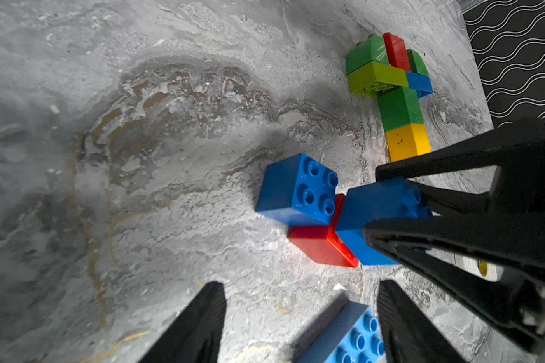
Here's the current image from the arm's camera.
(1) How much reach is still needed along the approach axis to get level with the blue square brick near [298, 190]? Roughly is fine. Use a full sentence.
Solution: The remaining forward travel before the fingers are even with the blue square brick near [298, 190] is 6cm.
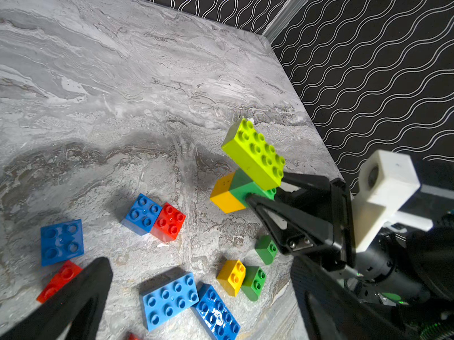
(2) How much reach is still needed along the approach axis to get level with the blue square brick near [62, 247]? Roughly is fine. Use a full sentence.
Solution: The remaining forward travel before the fingers are even with the blue square brick near [62, 247] is 6cm.
